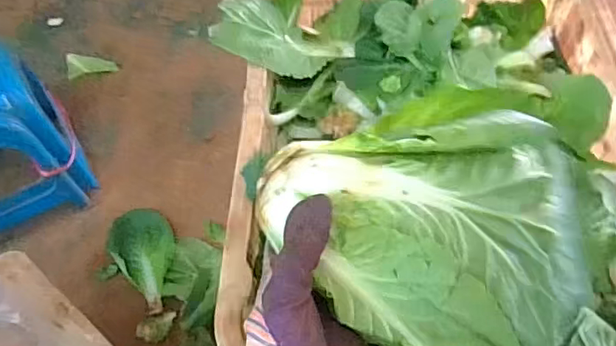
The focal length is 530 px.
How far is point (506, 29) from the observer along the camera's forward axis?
777 millimetres

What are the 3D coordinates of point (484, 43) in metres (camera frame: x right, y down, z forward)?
(0.242, -0.178, 0.730)

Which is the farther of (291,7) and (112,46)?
(112,46)

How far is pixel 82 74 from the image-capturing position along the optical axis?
1.166 meters

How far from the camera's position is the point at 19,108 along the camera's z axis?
829 mm

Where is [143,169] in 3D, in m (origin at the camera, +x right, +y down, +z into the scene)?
(-0.314, -0.006, 1.017)

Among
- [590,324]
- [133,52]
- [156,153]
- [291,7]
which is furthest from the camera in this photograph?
[133,52]

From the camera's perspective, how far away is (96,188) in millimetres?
1009

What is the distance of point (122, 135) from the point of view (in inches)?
42.33

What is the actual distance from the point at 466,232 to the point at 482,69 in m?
0.407

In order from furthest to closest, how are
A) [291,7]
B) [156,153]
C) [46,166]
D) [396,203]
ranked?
[156,153]
[46,166]
[291,7]
[396,203]

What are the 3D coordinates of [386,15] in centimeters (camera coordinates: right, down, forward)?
(10.9, -21.7, 73.6)

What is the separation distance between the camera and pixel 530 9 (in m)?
0.813

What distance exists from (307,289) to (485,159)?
0.488 feet

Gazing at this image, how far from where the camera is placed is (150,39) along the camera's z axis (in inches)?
47.78

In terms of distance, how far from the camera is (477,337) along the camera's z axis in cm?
32.1

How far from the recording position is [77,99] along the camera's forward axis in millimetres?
1153

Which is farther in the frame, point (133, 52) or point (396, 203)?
point (133, 52)

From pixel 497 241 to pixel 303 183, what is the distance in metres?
0.127

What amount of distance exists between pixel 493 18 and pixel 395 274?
0.601 m

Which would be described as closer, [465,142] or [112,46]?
[465,142]

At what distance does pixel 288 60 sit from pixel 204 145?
429 millimetres

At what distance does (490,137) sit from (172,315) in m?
0.652
